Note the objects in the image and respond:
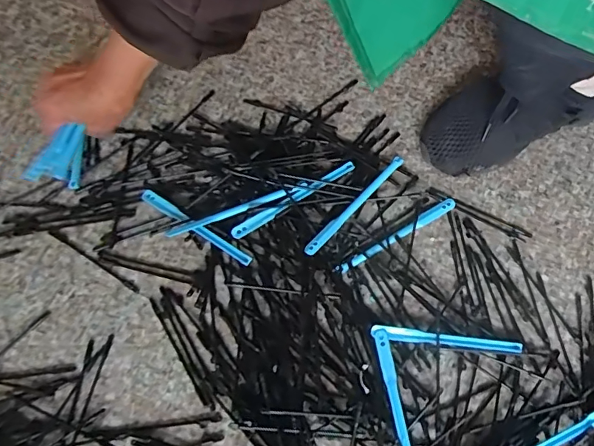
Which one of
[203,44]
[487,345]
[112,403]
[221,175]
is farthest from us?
[221,175]

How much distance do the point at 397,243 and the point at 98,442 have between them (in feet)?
1.047

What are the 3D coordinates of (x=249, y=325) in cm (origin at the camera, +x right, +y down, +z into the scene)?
(-4.1, 9.7, 46.9)

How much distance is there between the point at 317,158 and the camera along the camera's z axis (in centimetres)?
51.3

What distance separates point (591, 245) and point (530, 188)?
0.087 metres

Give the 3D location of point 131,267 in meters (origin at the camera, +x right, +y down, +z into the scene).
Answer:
(-0.158, 0.042, 0.504)

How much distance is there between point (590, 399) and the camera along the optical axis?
39.7 cm

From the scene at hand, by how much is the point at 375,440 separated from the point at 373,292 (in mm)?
131

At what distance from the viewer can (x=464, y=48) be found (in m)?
0.535

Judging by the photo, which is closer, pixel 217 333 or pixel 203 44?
pixel 203 44

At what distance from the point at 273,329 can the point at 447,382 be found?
0.174 meters

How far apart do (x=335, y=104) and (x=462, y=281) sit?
0.248 m

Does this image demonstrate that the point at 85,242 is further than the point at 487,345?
Yes

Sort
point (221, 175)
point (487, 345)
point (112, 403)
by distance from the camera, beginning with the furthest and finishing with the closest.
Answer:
point (221, 175) → point (112, 403) → point (487, 345)

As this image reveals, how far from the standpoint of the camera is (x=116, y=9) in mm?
368

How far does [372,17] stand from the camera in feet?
0.965

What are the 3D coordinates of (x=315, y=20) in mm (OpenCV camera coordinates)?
(26, -256, 575)

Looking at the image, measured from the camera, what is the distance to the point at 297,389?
433mm

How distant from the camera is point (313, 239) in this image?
472 mm

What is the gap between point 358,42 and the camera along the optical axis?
0.985 feet

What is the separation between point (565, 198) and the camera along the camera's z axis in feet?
1.531

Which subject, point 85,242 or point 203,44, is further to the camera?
point 85,242

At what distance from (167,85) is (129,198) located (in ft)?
0.466
